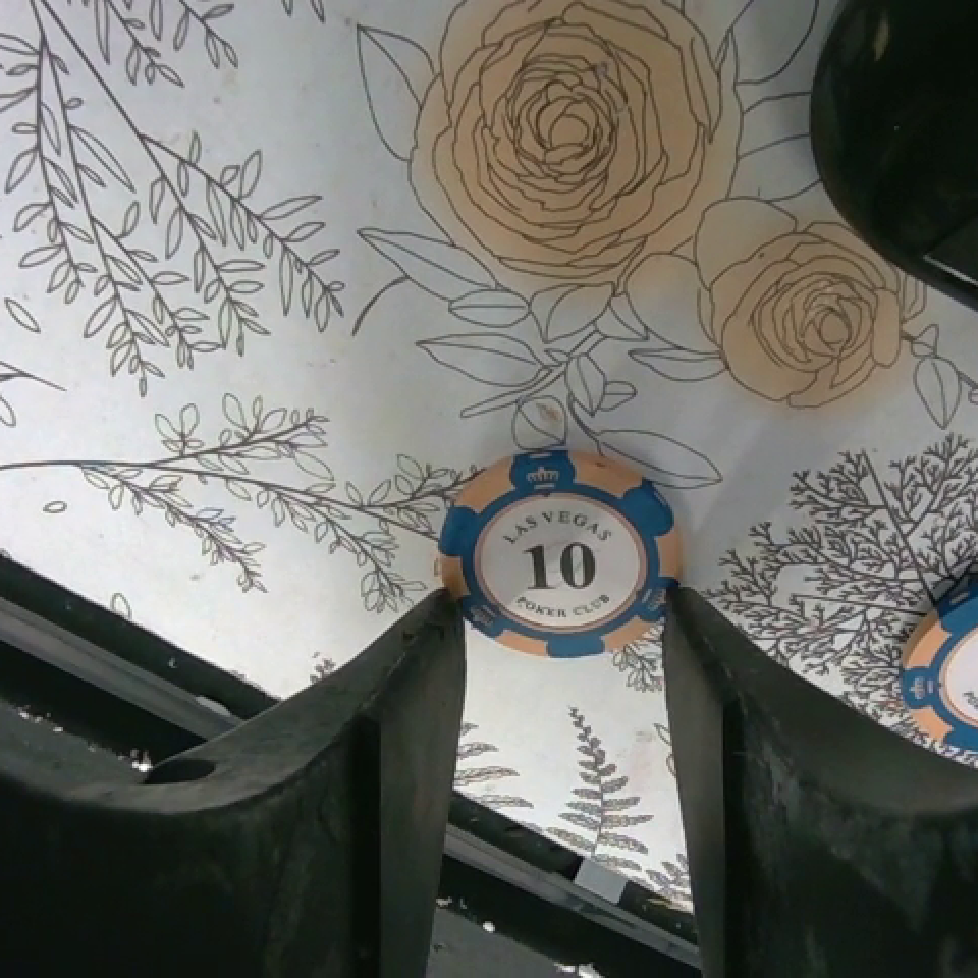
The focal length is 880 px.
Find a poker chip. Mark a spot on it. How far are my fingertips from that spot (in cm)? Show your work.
Where the fingertips would meet: at (563, 607), depth ~ 14.9 cm
Poker chip: at (557, 534), depth ~ 14.2 cm
Forward = object depth - fingertip depth = 14.2 - 14.9 = -0.7 cm
Right of the fingertips ~ -0.1 cm
Down from the fingertips ~ -1.3 cm
Distance = sqrt(forward**2 + right**2 + down**2) = sqrt((-0.7)**2 + (-0.1)**2 + (-1.3)**2) = 1.5 cm
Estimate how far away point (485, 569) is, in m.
0.15
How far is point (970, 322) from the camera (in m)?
0.12
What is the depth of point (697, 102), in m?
0.11
